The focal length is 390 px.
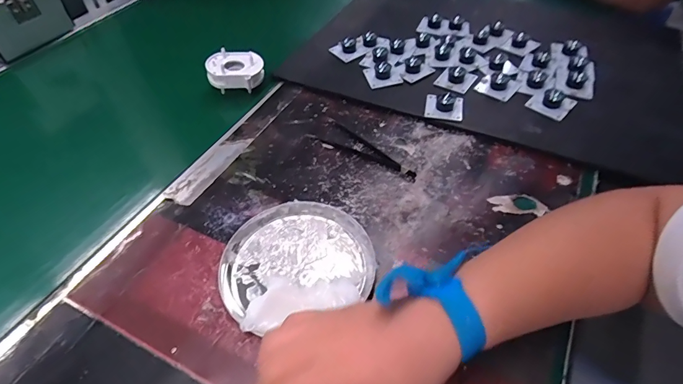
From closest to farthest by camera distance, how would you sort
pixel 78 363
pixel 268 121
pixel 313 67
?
pixel 78 363, pixel 268 121, pixel 313 67

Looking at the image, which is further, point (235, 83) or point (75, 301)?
point (235, 83)

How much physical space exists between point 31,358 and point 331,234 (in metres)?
0.251

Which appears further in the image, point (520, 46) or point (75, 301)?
point (520, 46)

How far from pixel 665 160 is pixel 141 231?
94.8 centimetres

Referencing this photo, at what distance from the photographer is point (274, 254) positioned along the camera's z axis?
35.3 cm

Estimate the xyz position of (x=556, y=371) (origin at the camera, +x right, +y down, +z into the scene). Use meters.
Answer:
(0.153, 0.128, 0.280)

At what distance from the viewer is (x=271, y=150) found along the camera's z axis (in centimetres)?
44.2

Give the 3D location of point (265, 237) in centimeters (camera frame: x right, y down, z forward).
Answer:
(-7.0, 4.2, 36.4)

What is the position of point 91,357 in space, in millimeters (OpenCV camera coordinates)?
(-189, 125, 298)

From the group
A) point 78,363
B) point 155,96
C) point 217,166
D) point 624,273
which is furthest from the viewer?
point 155,96

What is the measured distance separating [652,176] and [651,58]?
289 mm

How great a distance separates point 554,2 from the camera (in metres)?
0.723

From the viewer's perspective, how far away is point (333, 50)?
568 mm

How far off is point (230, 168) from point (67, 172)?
0.526 m

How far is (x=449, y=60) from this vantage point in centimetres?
53.9

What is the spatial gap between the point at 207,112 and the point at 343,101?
611 mm

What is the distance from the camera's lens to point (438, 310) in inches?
9.10

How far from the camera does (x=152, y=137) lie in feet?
3.150

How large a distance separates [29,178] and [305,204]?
61.8 cm

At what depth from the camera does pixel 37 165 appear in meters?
0.710

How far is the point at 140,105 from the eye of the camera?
0.904 metres

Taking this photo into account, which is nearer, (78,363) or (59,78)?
(78,363)
